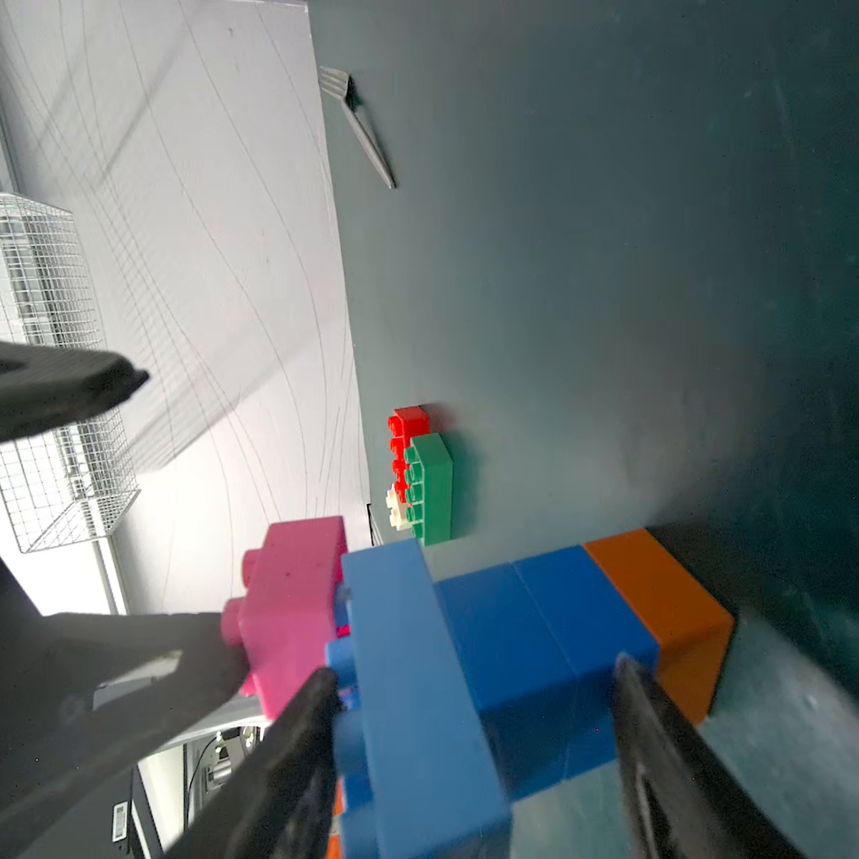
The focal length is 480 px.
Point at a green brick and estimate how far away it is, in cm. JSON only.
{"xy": [429, 457], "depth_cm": 28.3}
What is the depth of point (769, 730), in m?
0.10
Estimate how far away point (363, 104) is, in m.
0.39
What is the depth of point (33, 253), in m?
0.70
